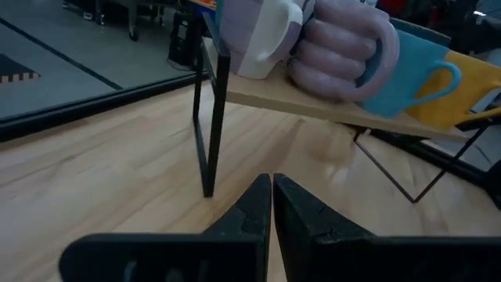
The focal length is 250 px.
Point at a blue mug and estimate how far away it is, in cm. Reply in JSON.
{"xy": [423, 54], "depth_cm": 27.9}
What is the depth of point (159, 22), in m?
4.180
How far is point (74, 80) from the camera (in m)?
2.030
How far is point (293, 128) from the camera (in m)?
0.556
